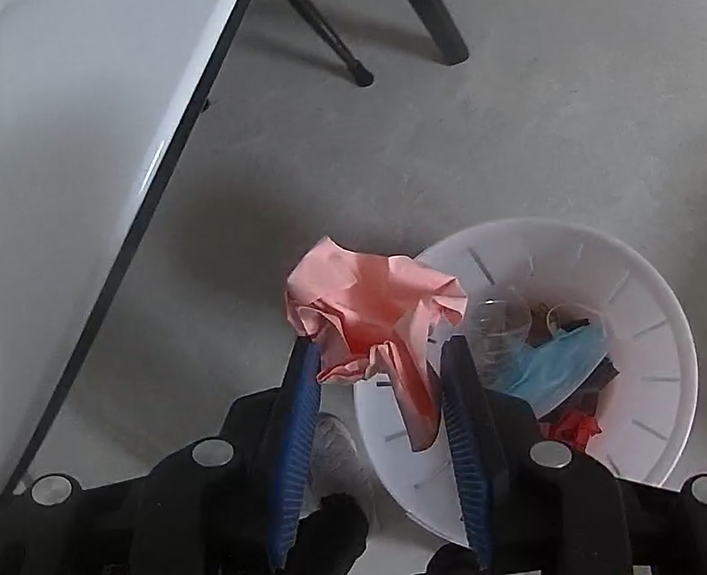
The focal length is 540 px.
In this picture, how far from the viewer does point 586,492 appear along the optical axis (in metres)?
0.070

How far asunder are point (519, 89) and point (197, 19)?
82.7 cm

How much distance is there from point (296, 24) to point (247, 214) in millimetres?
466

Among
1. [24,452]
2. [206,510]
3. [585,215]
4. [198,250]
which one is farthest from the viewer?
[198,250]

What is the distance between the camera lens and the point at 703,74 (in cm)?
79.0

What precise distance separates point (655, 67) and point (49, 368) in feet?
3.386

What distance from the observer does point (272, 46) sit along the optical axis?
1154 millimetres

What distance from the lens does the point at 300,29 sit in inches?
44.69

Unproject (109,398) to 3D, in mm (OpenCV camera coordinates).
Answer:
(-581, 277, 1176)

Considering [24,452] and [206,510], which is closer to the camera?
[206,510]

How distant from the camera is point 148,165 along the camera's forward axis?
0.754 feet

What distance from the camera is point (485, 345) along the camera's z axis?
0.549 metres

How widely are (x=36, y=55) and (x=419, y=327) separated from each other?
0.341m

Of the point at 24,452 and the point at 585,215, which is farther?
the point at 585,215

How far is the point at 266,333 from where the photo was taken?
3.417 feet

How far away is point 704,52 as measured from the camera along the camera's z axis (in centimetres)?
79.1

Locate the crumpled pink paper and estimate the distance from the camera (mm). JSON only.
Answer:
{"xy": [368, 318], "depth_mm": 115}

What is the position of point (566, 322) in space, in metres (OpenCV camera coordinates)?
(0.235, 0.043, 0.562)
